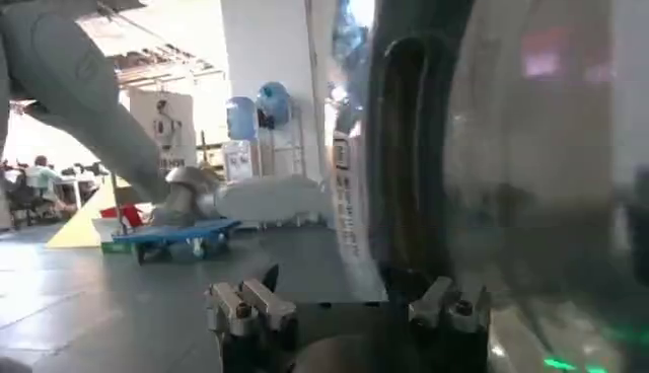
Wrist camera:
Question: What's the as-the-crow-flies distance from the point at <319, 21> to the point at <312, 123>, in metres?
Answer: 1.18 metres or so.

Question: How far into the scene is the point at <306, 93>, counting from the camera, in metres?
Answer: I'd say 3.95 metres.

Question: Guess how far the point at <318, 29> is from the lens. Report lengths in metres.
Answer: About 3.91 metres.

